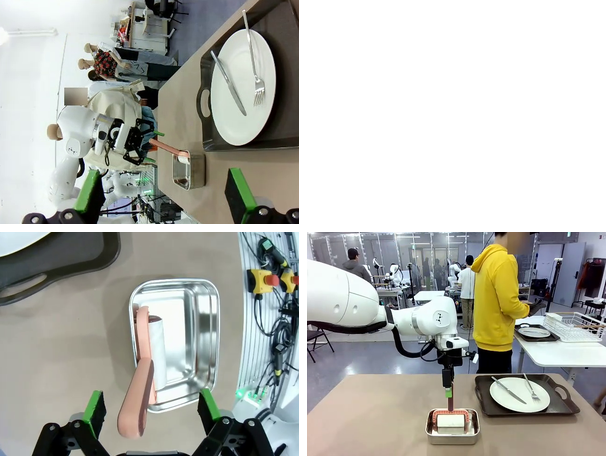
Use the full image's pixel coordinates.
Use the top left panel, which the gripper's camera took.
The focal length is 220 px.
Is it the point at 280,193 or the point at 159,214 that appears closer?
the point at 280,193

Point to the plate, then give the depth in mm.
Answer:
(243,86), 466 mm

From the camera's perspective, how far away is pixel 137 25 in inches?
168.74

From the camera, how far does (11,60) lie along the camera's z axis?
4416 mm

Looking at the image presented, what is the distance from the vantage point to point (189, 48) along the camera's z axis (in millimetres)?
3158

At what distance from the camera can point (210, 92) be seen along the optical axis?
633 mm

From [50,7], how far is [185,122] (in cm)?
455.5

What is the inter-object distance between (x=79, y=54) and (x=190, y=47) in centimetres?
276.7

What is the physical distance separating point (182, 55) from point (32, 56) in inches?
134.96

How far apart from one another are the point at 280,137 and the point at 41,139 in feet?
15.512

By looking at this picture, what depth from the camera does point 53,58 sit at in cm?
466.3

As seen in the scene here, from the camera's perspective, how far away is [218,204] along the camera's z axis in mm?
560

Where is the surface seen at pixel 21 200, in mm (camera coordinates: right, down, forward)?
(-2791, 1871, 3999)

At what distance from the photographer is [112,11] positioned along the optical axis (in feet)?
14.582

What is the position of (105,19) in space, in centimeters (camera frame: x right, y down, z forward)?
(-99.7, -203.9, 464.9)

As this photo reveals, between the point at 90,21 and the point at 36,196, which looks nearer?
the point at 36,196

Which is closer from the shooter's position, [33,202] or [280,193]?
[280,193]

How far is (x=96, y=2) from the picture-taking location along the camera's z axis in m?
4.165
